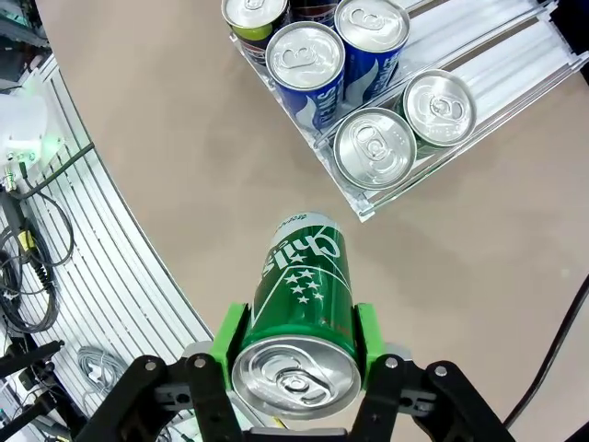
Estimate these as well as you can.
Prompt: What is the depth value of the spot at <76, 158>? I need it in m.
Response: 0.482 m.

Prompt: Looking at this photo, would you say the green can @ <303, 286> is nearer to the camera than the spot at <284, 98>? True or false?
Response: True.

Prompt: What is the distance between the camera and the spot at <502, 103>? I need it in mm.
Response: 302 mm.

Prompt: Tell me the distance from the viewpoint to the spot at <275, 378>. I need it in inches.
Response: 4.2 in.

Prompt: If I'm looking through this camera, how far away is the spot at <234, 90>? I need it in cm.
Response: 34.4 cm.

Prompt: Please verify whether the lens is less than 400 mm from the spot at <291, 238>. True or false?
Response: True.

